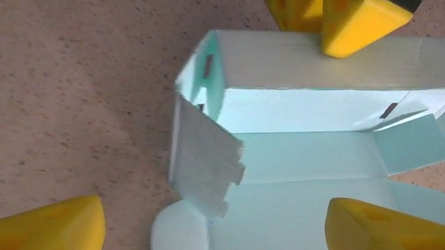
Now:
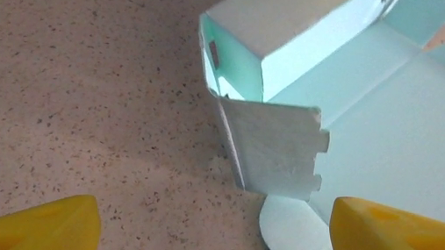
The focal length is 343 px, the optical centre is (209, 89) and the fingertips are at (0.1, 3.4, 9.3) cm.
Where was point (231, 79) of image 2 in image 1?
[209, 93]
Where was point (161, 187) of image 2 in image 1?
[114, 145]
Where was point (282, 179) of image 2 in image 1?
[199, 191]
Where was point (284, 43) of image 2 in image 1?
[252, 87]
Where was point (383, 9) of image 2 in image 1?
[379, 125]
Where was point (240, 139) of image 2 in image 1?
[182, 137]
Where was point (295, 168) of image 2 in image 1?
[212, 187]
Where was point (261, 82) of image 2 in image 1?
[220, 105]
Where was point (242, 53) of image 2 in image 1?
[219, 75]
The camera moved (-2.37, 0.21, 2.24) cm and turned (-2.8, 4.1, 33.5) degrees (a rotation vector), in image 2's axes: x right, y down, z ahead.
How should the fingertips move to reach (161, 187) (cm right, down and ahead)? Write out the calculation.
In image 1: (114, 145)
Lens distortion: small
Without the rotation = (114, 145) rotated by (2.8, -4.1, -33.5) degrees = (132, 180)
Parallax in x = 132 - 161 = -29 px
Pixels from centre = 132 - 209 = -77 px
Depth = (focal length * move right - pixels from centre * move ahead) / parallax = (343 * (-2.37) - (-77) * 2.24) / (-29) = (-812.91 - (-172.48)) / (-29) = -640.43 / (-29) = 22.1 cm
Right of the camera = (x - centre x) * depth / focal length = (161 - 209) * 22.1 / 343 = -3.1 cm
Down from the camera = (y - centre y) * depth / focal length = (187 - 89) * 22.1 / 343 = 6.3 cm
From the fingertips = (right, down, depth) - fingertips = (-3.1, 6.3, 22.1) - (0.1, 3.4, 9.3) = (-3.2, 2.9, 12.8) cm
Would closing now pinch that exact spot? no
